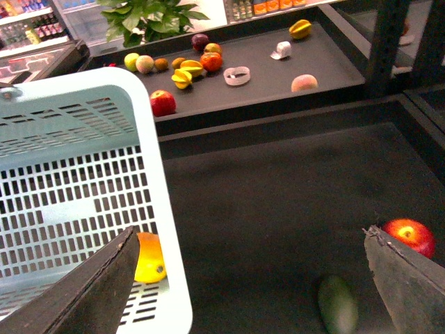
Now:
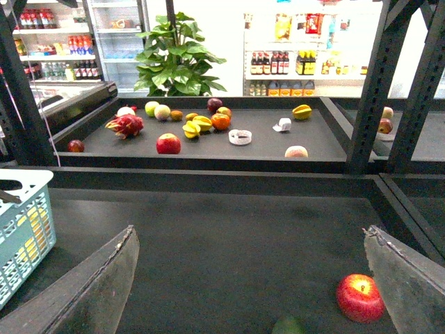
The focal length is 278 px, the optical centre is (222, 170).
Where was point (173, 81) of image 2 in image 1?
[147, 21]
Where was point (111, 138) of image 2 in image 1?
hidden
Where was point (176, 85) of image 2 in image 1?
[151, 24]
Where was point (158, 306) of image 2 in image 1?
[195, 286]
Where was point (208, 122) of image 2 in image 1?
[198, 66]
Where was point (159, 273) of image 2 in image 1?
[188, 252]
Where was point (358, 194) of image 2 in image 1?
[381, 119]
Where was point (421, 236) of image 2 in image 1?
out of view
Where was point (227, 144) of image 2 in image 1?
[225, 87]
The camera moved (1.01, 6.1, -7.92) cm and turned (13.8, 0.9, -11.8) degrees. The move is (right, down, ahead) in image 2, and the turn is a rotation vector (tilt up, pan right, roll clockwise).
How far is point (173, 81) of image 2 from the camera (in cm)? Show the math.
In image 1: (147, 21)
Lens distortion: small
With the camera's turn undone = (147, 21) rotated by (-13.8, -0.9, 11.8) degrees = (172, 87)
Parallax in y = 87 - 81 = 6 px, too small to triangulate
Depth by eye ~ 226.7 cm
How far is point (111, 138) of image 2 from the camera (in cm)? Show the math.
In image 1: hidden, so can't triangulate
Depth by eye ~ 124.9 cm
